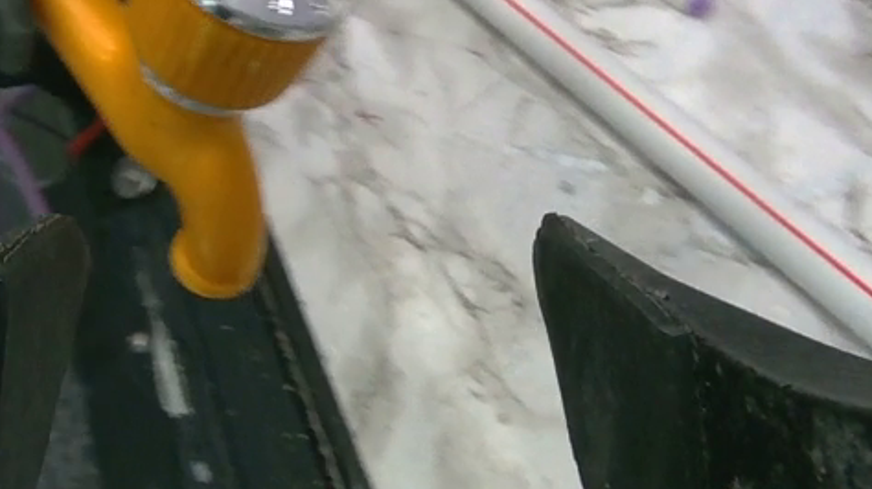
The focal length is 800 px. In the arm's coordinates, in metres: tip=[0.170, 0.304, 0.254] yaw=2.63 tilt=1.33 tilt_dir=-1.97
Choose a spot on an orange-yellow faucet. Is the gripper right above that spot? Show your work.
Orange-yellow faucet: pixel (186, 52)
Spot straight below the gripper: (558, 383)
Offset right in the image ≈ -0.010 m
Offset up in the image ≈ 0.026 m
Image right, in the arm's axes = (cos(yaw), sin(yaw)) = (cos(2.63), sin(2.63)) = (-0.872, 0.490)
Image up, in the arm's axes = (-sin(yaw), cos(yaw)) = (-0.490, -0.872)
Move = offset right × image right + offset up × image up = -0.010 × (-0.872, 0.490) + 0.026 × (-0.490, -0.872) = (-0.004, -0.028) m
New position = tip + move = (0.170, 0.304) + (-0.004, -0.028) = (0.166, 0.276) m
Distance to move = √((-0.004)² + (-0.028)²) = 0.028 m
Lined up (within 0.02 m)? 0.028 ≥ 0.02, so no
